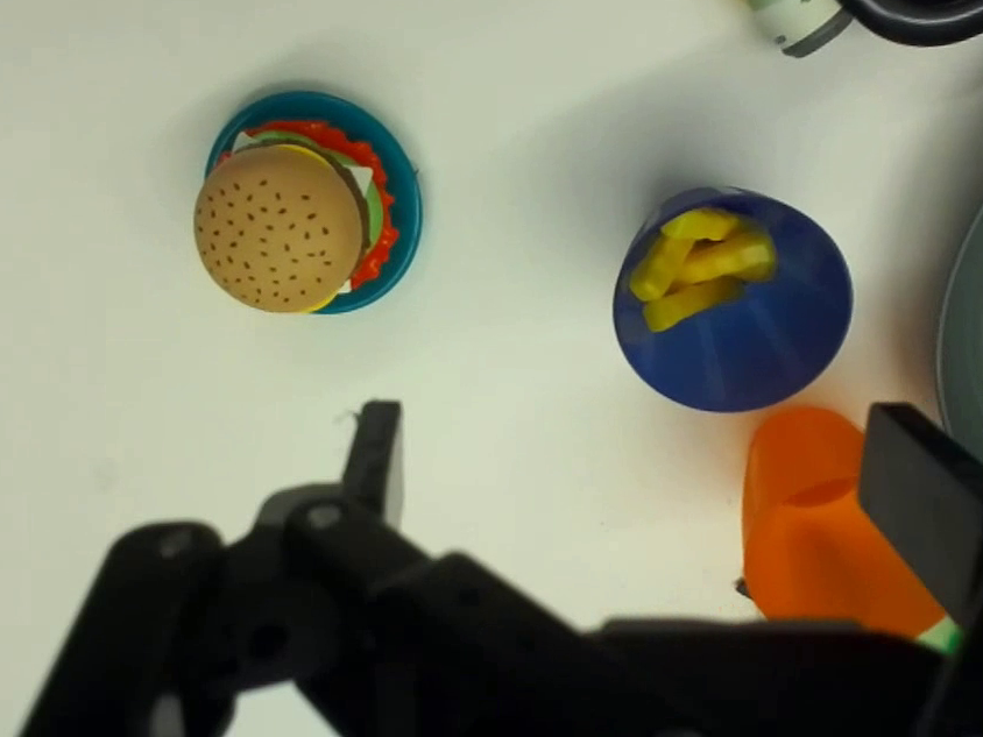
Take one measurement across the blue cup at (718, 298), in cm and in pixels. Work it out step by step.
True span: about 8.1 cm
Opposite edges: (622, 263), (842, 344)
Span in the image = sqrt((842 - 622)^2 + (344 - 263)^2) = 234 px
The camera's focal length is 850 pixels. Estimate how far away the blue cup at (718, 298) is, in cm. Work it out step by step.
Depth = focal length * true span / span in the image = 850 * 8.1 / 234 = 29.4 cm
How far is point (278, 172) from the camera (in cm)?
31.5
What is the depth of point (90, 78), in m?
0.379
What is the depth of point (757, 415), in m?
0.386
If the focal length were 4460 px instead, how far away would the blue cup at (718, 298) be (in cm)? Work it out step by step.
Depth = focal length * true span / span in the image = 4460 * 8.1 / 234 = 154.4 cm
